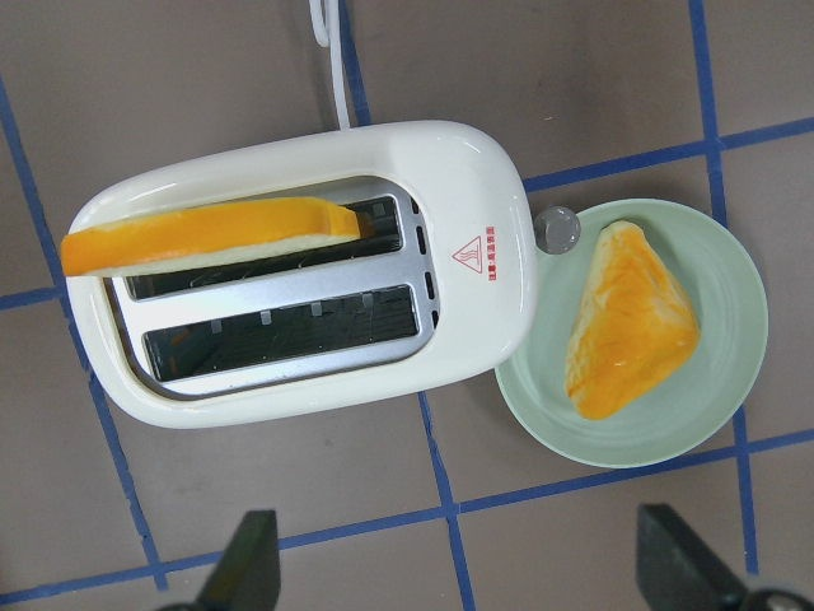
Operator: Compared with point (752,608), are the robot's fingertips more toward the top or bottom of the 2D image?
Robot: Top.
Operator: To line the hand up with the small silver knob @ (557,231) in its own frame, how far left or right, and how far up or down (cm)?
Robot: 6.2 centimeters to the right, 7.9 centimeters up.
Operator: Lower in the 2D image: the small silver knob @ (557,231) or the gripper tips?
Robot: The gripper tips.
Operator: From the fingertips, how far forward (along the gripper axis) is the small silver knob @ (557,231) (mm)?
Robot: 146 millimeters.
